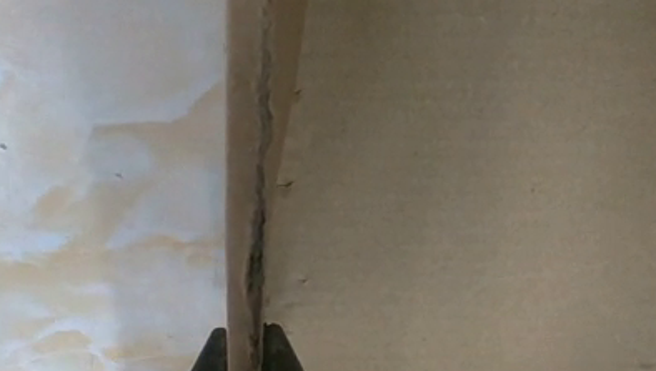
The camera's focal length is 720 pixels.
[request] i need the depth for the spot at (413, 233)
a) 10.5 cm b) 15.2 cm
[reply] b
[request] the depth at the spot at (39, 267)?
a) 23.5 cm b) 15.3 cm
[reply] b
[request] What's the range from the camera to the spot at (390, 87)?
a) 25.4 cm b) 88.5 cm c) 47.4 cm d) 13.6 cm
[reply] d
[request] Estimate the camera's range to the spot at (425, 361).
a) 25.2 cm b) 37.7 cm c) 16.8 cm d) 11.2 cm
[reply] c
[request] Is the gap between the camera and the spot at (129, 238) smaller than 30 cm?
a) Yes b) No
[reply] a
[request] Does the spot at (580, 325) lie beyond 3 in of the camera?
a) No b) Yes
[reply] b
